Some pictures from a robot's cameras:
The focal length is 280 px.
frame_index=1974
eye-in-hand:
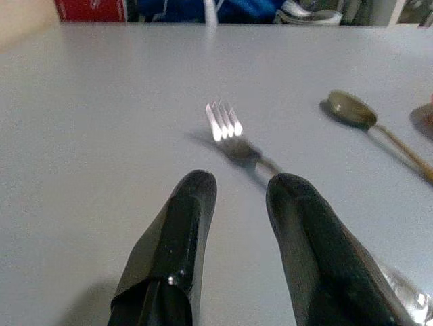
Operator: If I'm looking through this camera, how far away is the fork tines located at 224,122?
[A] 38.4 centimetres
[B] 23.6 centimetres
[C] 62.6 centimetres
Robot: B
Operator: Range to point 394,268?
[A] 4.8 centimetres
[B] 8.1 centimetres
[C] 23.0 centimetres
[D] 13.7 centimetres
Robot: D
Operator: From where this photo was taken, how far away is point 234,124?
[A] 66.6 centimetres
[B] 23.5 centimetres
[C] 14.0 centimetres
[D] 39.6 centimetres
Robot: B
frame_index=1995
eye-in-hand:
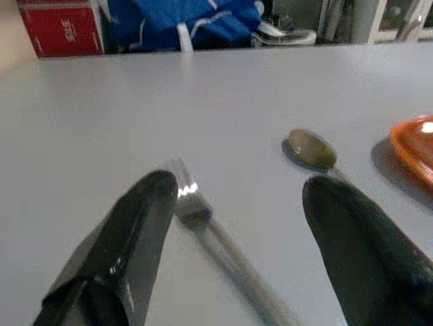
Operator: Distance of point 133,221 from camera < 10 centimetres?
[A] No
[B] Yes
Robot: B
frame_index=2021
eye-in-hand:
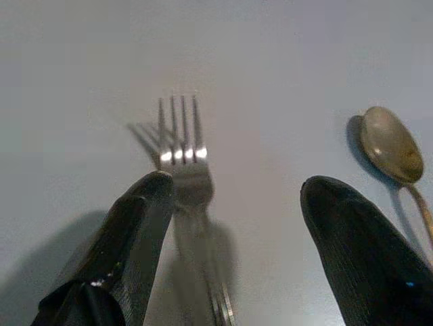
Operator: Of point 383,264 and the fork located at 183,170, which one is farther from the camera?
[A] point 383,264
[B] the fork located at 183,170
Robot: B
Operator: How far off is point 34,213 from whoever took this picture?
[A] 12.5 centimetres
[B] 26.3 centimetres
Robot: A
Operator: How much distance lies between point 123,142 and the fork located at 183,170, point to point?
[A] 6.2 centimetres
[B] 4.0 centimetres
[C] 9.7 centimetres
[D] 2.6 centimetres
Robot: B
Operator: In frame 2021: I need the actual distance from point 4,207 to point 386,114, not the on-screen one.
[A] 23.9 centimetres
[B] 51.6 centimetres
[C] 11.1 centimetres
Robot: A
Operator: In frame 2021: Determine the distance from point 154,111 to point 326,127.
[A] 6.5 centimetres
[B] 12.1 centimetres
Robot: B
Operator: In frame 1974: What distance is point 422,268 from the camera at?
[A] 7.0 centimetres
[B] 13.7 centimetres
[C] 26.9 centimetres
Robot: B
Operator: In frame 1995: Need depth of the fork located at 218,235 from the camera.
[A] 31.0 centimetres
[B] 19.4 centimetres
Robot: B
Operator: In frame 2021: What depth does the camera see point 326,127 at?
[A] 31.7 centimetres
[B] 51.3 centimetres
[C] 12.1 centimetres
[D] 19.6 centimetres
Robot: D
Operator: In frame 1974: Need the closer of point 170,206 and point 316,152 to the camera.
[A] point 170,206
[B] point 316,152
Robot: A
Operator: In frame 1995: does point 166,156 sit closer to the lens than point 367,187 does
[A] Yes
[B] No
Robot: B
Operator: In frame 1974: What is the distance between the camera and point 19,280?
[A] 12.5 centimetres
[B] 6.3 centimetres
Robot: A
